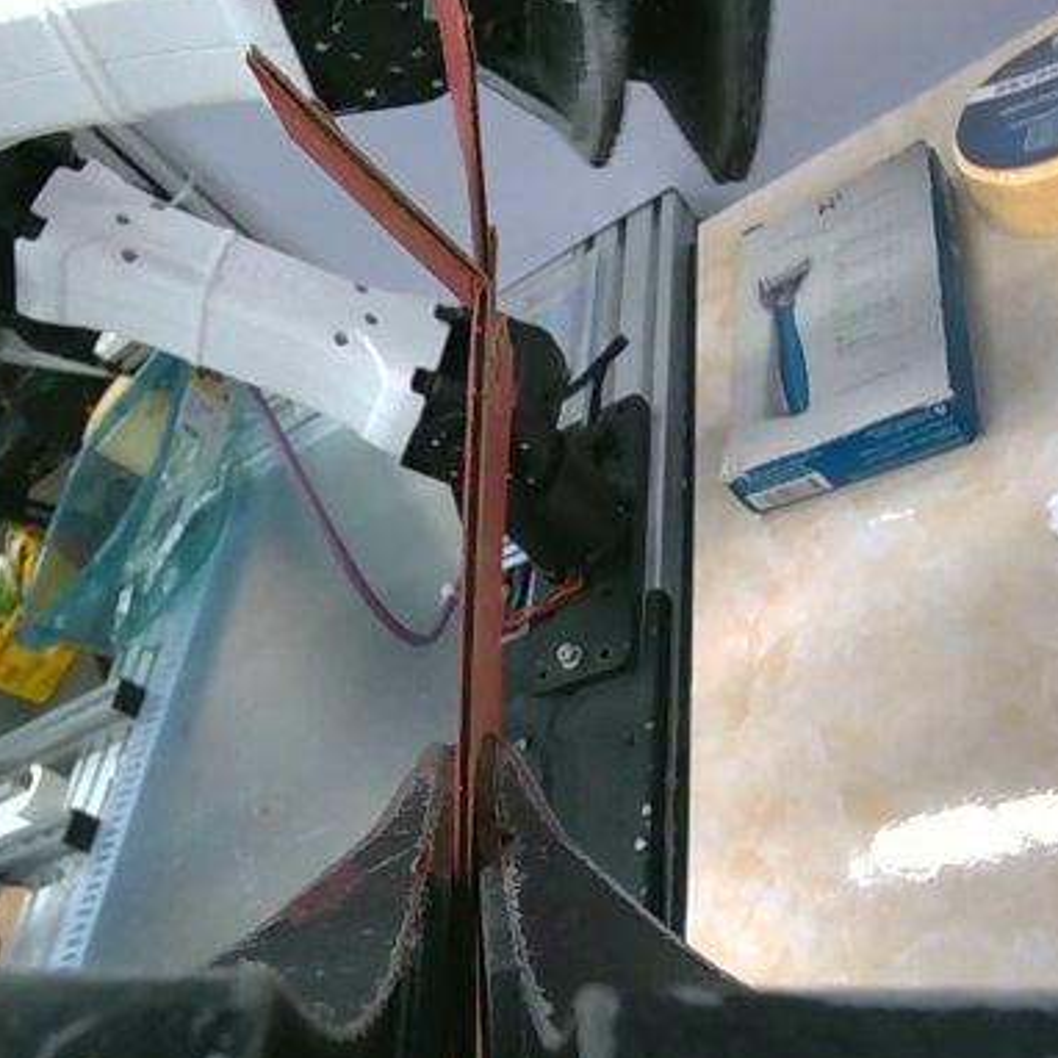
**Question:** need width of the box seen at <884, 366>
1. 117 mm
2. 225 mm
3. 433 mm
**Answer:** 1

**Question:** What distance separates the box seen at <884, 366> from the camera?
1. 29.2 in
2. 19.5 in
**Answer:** 2

